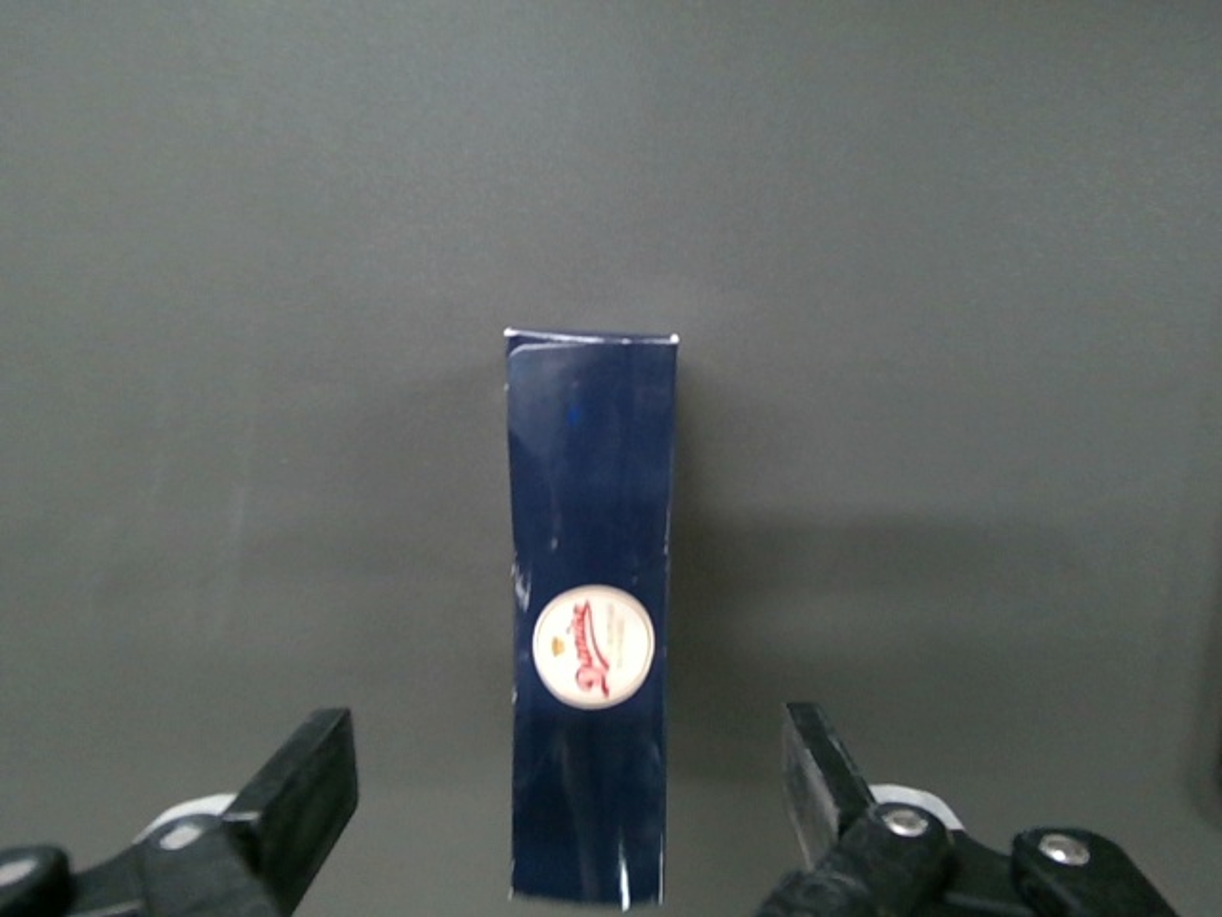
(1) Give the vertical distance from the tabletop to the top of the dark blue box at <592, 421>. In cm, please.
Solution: 11.9
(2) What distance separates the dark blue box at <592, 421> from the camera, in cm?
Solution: 18.2
